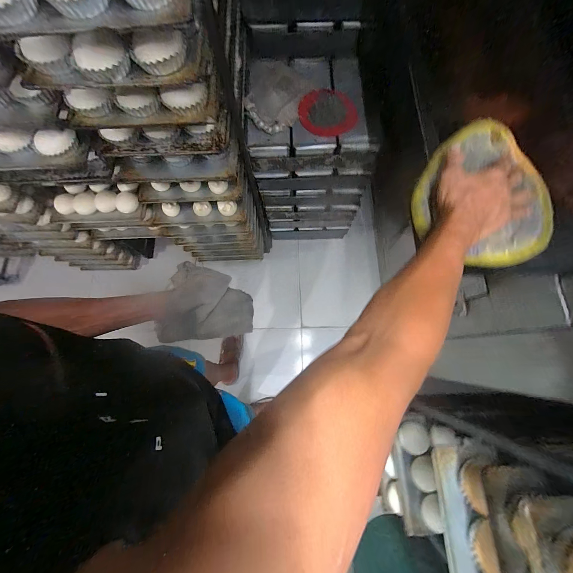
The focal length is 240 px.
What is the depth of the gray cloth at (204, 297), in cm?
54.5
